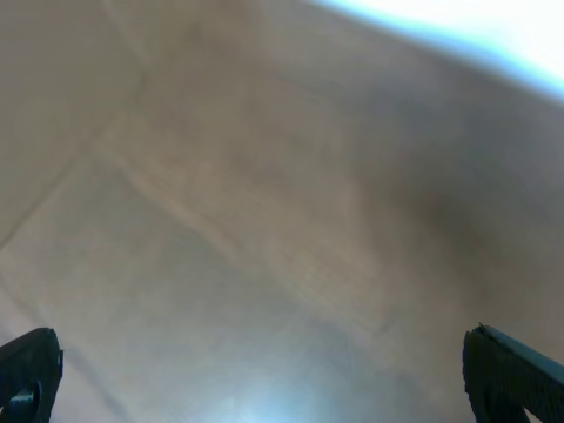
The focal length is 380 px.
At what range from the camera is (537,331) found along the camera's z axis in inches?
13.77

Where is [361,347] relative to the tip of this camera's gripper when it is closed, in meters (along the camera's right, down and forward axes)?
(0.079, 0.096, 0.272)

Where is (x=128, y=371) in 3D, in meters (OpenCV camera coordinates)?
(-0.160, 0.167, 0.391)

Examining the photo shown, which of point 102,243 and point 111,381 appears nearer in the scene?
point 111,381

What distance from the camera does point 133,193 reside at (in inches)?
18.13

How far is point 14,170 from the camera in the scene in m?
0.429

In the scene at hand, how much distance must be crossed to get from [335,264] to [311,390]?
0.123m

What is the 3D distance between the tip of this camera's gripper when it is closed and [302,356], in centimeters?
29.8

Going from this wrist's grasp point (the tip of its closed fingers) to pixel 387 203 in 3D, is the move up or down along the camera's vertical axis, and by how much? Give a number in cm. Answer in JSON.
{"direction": "up", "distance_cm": 4.2}

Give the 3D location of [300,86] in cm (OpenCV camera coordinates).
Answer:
(2.2, -15.6, 47.5)

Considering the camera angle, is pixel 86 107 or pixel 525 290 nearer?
pixel 525 290

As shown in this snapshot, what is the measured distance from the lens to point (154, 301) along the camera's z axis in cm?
41.2

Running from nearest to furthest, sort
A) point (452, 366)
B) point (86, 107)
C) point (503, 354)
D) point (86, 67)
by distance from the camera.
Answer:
1. point (503, 354)
2. point (452, 366)
3. point (86, 67)
4. point (86, 107)

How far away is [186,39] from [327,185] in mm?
299

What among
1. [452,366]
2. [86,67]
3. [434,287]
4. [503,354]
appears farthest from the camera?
[86,67]

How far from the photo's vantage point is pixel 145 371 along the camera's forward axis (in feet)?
1.276

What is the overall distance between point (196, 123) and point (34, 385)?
16.89 inches

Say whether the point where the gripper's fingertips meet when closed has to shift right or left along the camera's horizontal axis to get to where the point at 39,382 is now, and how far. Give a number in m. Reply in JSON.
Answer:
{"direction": "left", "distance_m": 0.051}

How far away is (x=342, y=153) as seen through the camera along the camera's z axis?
0.437 m

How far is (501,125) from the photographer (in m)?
0.419

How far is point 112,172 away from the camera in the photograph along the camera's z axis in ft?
1.560

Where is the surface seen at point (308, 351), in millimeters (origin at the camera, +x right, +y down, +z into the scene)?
(26, 137, 373)

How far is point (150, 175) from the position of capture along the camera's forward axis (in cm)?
46.5

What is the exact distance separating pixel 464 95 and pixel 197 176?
0.323 meters

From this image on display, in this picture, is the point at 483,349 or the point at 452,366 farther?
the point at 452,366

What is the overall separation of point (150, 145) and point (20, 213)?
0.593 ft
